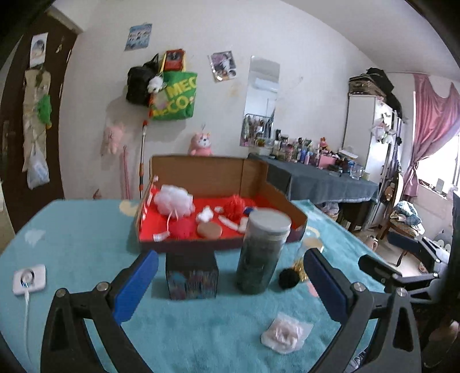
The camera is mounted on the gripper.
**Question:** Kindly provide the distance between the red plush sponge at (233, 207) and the white cloth at (286, 334).
**Answer:** The distance is about 0.317 m.

**Question:** How broad is the red plush sponge at (233, 207)?
**Answer:** Around 0.051 m across.

**Question:** Between the cardboard box at (206, 176) and the red plush sponge at (233, 207), which is further from where the shot was taken?
**Answer:** I'd go with the cardboard box.

